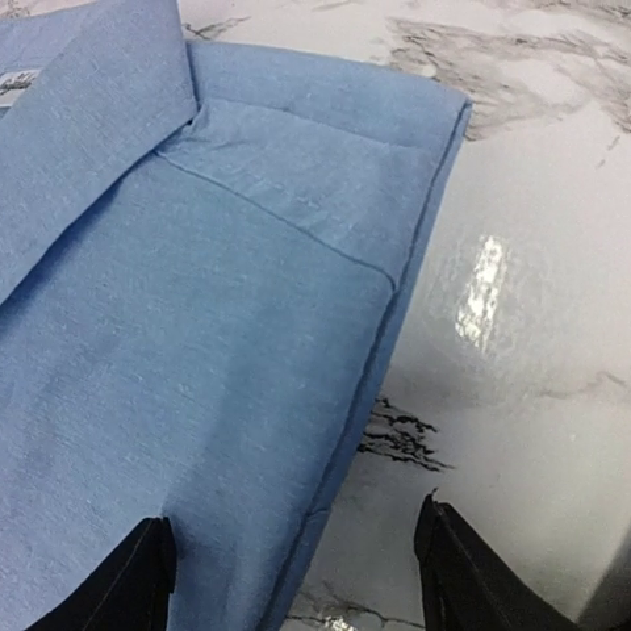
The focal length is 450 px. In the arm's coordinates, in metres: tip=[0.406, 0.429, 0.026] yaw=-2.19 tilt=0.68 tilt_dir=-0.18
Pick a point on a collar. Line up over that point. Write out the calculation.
Collar: pixel (115, 92)
Spot straight below the gripper: (291, 541)
Error right in the picture ≈ -0.038 m
Error up in the picture ≈ 0.109 m
Picture right, in the arm's axes = (cos(yaw), sin(yaw)) = (cos(-2.19), sin(-2.19)) = (-0.580, -0.814)
Picture up, in the arm's axes = (-sin(yaw), cos(yaw)) = (0.814, -0.580)
Move = error right * picture right + error up * picture up = -0.038 * (-0.580, -0.814) + 0.109 * (0.814, -0.580) = (0.111, -0.032) m
New position = tip + move = (0.406, 0.429) + (0.111, -0.032) = (0.517, 0.397) m
Length of the move = sqrt(0.111^2 + (-0.032)^2) = 0.116 m
Lined up before moving (within 0.02 m)? 0.116 >= 0.02, so no
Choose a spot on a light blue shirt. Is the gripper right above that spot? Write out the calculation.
Light blue shirt: pixel (149, 266)
Spot straight below the gripper: (291, 541)
Error right in the picture ≈ -0.033 m
Error up in the picture ≈ 0.065 m
Picture right, in the arm's axes = (cos(yaw), sin(yaw)) = (cos(-2.19), sin(-2.19)) = (-0.580, -0.814)
Picture up, in the arm's axes = (-sin(yaw), cos(yaw)) = (0.814, -0.580)
Move = error right * picture right + error up * picture up = -0.033 * (-0.580, -0.814) + 0.065 * (0.814, -0.580) = (0.072, -0.011) m
New position = tip + move = (0.406, 0.429) + (0.072, -0.011) = (0.478, 0.418) m
Length of the move = sqrt(0.072^2 + (-0.011)^2) = 0.073 m
Lined up (within 0.02 m)? 0.073 >= 0.02, so no
